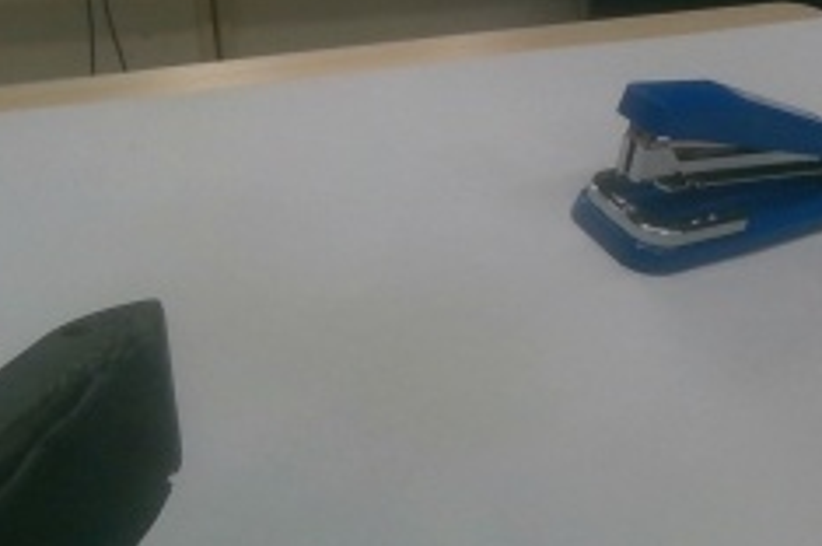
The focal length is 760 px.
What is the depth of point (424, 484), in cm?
20.2
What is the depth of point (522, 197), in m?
0.330
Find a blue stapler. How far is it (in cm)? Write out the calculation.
Pixel: (732, 180)
Endpoints: (724, 85), (724, 257)
Span in the image = 257 - 85 = 172 px
Physical span ≈ 6.6 cm
Distance = focal length · physical span / span in the image = 760 · 6.6 / 172 = 29.2 cm
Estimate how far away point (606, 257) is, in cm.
29.5
